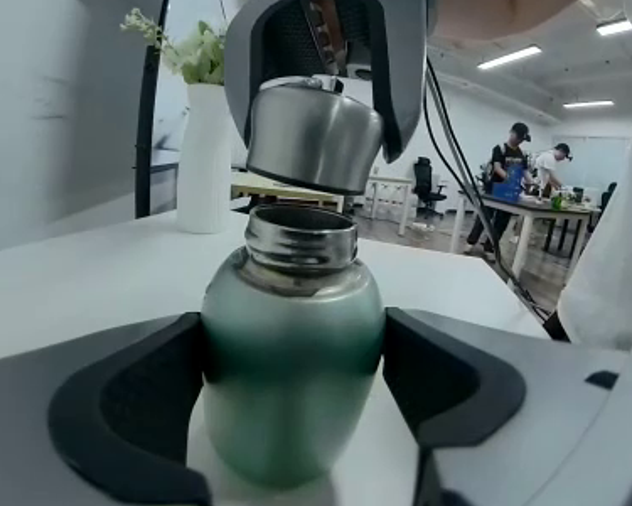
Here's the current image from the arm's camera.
Q: how far away is the point at [423, 331] from the green metal bottle at [294, 360]
I need it in centimetres. (Use "missing" if it's out of view.)
A: 4.7 cm
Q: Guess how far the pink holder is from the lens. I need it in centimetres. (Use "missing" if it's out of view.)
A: missing
Q: Given the point at [511, 85] and the point at [226, 252], return the one farther from the camera.
A: The point at [511, 85]
